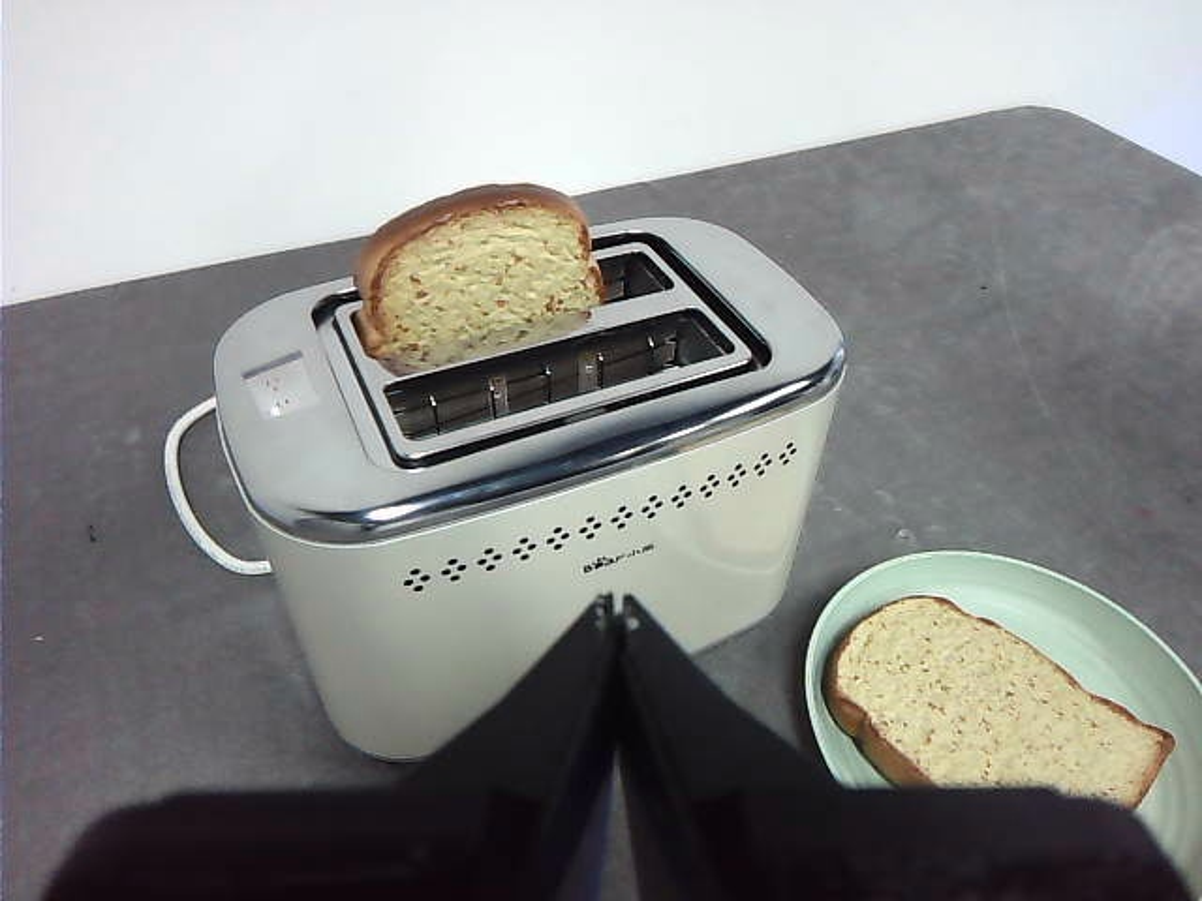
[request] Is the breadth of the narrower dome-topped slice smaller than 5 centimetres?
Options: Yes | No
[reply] No
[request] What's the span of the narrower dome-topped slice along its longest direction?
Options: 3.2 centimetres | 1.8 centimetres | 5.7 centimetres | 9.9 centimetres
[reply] 9.9 centimetres
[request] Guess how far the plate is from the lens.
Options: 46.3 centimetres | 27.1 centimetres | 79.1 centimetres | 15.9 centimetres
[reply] 46.3 centimetres
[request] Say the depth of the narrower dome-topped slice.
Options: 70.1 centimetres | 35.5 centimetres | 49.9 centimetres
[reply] 35.5 centimetres
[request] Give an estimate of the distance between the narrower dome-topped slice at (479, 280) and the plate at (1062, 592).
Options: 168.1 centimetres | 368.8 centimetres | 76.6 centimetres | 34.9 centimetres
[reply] 34.9 centimetres
